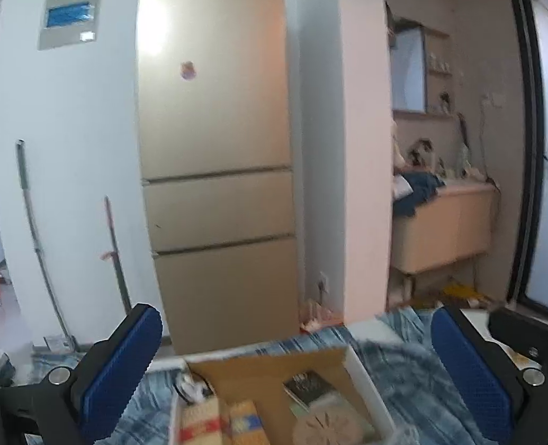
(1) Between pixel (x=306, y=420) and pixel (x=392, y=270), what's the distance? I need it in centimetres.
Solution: 177.0 cm
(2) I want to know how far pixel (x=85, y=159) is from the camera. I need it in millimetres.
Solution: 1375 mm
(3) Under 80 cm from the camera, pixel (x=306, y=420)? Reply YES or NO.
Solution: YES
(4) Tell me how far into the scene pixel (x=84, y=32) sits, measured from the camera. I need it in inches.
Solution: 47.5 in
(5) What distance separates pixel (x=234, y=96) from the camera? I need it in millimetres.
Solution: 1035 mm
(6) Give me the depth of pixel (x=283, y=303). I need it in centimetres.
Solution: 126.4 cm
